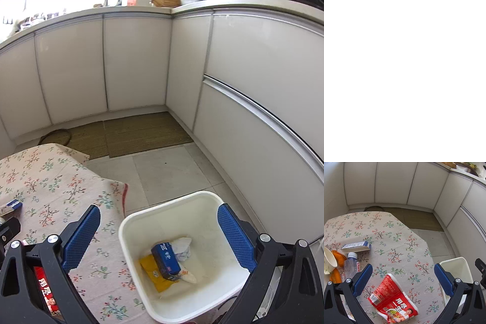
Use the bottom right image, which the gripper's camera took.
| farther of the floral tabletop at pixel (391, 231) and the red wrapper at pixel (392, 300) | the floral tabletop |
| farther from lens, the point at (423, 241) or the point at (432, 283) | the point at (423, 241) |
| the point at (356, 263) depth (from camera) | 17.6 cm |
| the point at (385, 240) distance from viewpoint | 29.3 cm |
